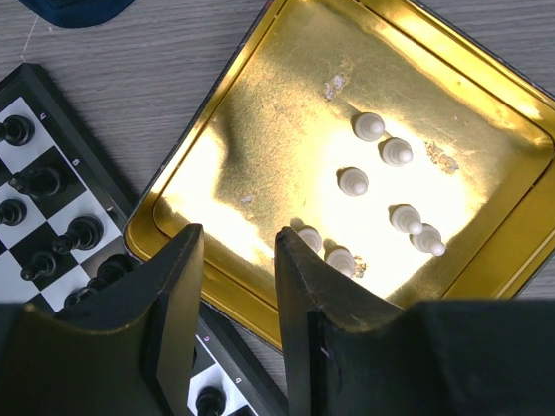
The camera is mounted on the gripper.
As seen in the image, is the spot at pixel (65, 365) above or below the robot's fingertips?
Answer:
The spot at pixel (65, 365) appears below the robot's fingertips in the image.
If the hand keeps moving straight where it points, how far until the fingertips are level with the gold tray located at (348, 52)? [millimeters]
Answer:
That'd be 123 mm.
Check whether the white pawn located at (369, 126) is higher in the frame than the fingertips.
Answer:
Yes.
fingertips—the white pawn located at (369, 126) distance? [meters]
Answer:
The white pawn located at (369, 126) is 0.121 m away.
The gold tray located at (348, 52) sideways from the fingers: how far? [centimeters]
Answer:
Roughly 6.0 cm right.
